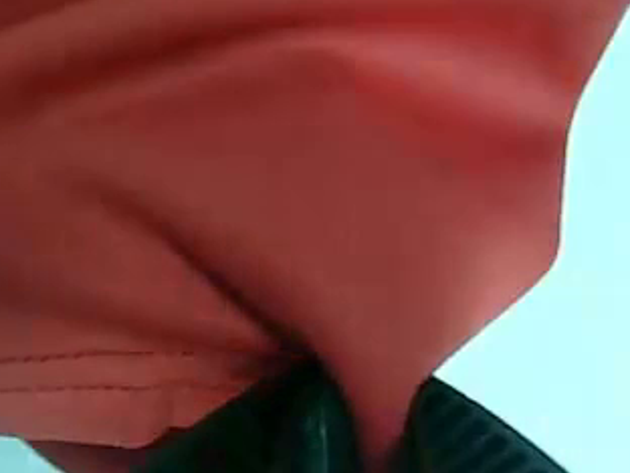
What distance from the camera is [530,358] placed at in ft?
0.572

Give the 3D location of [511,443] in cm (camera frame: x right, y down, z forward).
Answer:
(2.4, 2.6, 11.2)

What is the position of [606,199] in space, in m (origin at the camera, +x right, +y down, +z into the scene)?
(0.052, -0.007, 0.162)

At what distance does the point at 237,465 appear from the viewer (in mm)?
109

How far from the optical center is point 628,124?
15.6 cm

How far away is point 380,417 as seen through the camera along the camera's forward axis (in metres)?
0.134

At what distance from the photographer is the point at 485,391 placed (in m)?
0.178

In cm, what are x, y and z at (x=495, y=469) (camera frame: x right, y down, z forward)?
(2.1, 2.8, 10.7)

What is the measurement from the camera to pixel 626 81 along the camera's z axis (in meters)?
0.154

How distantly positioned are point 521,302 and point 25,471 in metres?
0.108

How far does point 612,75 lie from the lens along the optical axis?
154mm

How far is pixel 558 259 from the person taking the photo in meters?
0.166

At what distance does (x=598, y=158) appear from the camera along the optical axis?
0.159 meters
